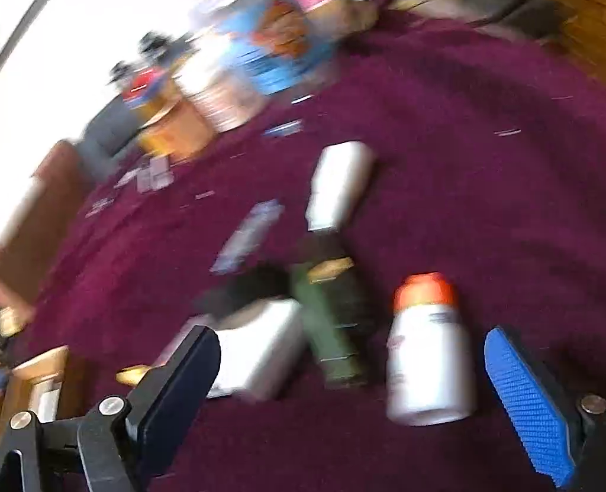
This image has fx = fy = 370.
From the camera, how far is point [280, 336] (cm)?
18.3 centimeters
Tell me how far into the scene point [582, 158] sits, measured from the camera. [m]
0.145 meters
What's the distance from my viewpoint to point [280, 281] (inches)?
7.9 inches
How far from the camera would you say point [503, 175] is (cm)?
18.1 centimeters
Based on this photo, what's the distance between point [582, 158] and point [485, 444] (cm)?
14.9 centimeters
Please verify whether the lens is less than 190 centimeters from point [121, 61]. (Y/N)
Y
